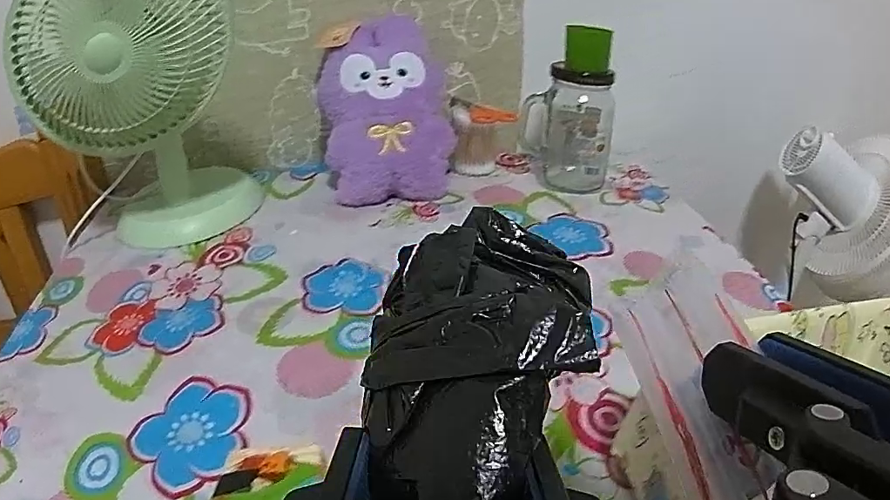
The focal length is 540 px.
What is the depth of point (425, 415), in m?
0.110
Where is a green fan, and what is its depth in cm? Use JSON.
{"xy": [116, 48], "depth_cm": 33.9}
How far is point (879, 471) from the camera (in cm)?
6.1
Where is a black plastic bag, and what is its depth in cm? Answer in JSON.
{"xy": [488, 312], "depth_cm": 11.6}
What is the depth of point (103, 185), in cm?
61.0
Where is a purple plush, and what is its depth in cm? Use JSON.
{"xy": [381, 91], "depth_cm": 53.2}
